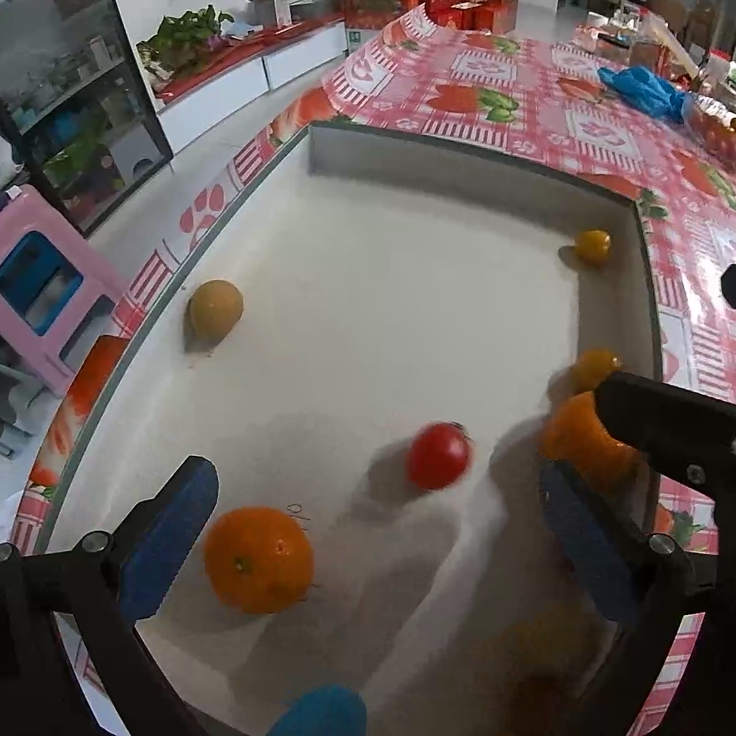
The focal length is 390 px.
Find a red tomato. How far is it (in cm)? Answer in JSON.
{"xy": [439, 455], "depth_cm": 12.6}
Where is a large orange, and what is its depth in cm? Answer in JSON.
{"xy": [258, 559], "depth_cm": 10.1}
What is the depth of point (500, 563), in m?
0.125
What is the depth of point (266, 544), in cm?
10.5
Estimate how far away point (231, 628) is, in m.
0.113
